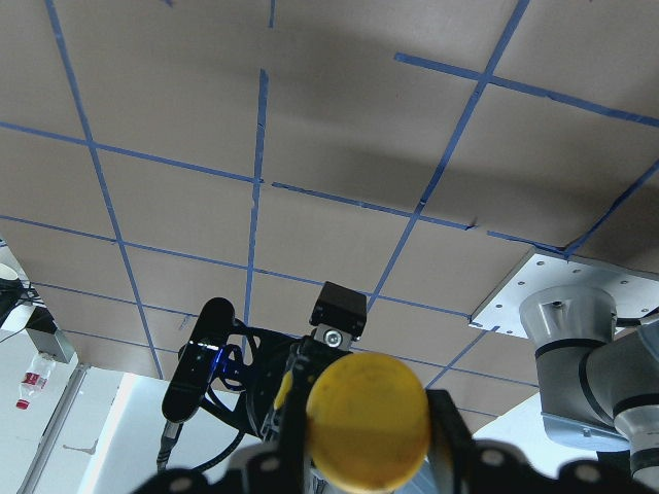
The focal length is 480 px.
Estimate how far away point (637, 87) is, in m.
0.509
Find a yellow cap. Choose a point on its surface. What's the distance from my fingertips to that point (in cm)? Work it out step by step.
Where the fingertips would meet: at (366, 419), depth ≈ 16.0 cm
Yellow cap: at (367, 406), depth ≈ 14.2 cm
Forward = object depth - fingertip depth = 14.2 - 16.0 = -1.8 cm
Right of the fingertips ≈ -0.1 cm
Down from the fingertips ≈ -1.1 cm
Straight-line distance = √(forward² + right² + down²) = √((-1.8)² + (-0.1)² + (-1.1)²) = 2.1 cm
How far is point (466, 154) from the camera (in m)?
0.612
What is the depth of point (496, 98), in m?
0.541
